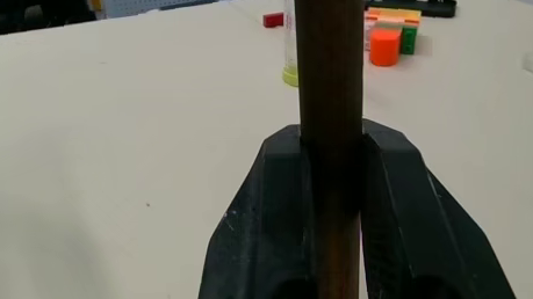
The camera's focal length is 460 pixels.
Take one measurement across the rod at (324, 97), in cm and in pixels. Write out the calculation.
Physical size ≈ 1.1 cm
Edges: (300, 97), (361, 97)
Apparent size = 361 - 300 = 61 px
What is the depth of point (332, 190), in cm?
8.9
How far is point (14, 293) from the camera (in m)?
0.242
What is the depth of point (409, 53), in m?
0.527
